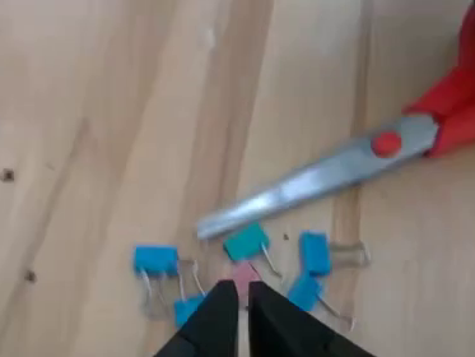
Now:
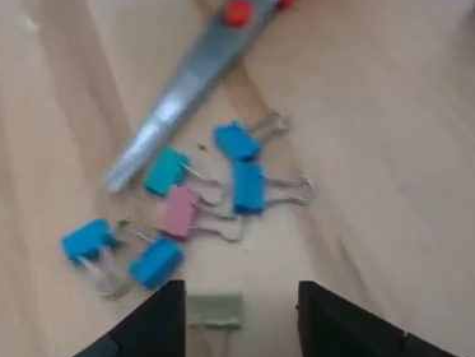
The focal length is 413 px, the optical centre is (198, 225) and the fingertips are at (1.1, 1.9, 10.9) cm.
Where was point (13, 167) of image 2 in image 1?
[131, 160]
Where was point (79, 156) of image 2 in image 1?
[185, 187]
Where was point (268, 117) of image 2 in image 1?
[353, 246]
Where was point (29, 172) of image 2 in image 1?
[141, 174]
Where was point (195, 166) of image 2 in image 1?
[271, 252]
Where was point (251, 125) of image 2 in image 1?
[336, 244]
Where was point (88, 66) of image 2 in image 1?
[236, 111]
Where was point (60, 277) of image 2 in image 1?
[121, 274]
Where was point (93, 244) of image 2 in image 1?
[159, 266]
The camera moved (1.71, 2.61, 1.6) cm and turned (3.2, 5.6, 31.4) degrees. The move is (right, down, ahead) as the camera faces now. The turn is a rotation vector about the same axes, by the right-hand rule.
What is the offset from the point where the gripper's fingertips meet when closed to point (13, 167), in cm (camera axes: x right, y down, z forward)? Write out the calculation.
Match in image 1: (131, 160)
Lens distortion: small
Without the rotation = (131, 160) rotated by (-3.2, -5.6, -31.4) degrees = (73, 237)
Shift in y = 237 - 167 = 70 px
Pixels from centre = 237 - 225 = 12 px
Depth = (focal length * move down - pixels from centre * move ahead) / shift = (413 * 2.61 - 12 * 1.6) / 70 = (1077.93 - 19.2) / 70 = 1058.73 / 70 = 15.1 cm
Right of the camera = (x - centre x) * depth / focal length = (13 - 198) * 15.1 / 413 = -6.8 cm
Down from the camera = (y - centre y) * depth / focal length = (167 - 225) * 15.1 / 413 = -2.1 cm
Offset = (right, down, depth) - fingertips = (-6.8, -2.1, 15.1) - (1.1, 1.9, 10.9) = (-7.9, -4.0, 4.2) cm
Is that point where the fingertips would close? no
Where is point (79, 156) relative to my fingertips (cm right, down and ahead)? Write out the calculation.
Match in image 1: (185, 187)
Lens distortion: small
Without the rotation = (185, 187) rotated by (-3.2, -5.6, -31.4) degrees = (135, 232)
Shift in y = 232 - 156 = 76 px
Pixels from centre = 232 - 225 = 7 px
Depth = (focal length * move down - pixels from centre * move ahead) / shift = (413 * 2.61 - 7 * 1.6) / 76 = (1077.93 - 11.2) / 76 = 1066.73 / 76 = 14.0 cm
Right of the camera = (x - centre x) * depth / focal length = (79 - 198) * 14.0 / 413 = -4.0 cm
Down from the camera = (y - centre y) * depth / focal length = (156 - 225) * 14.0 / 413 = -2.3 cm
Offset = (right, down, depth) - fingertips = (-4.0, -2.3, 14.0) - (1.1, 1.9, 10.9) = (-5.1, -4.2, 3.1) cm
Is that point where the fingertips would close? no
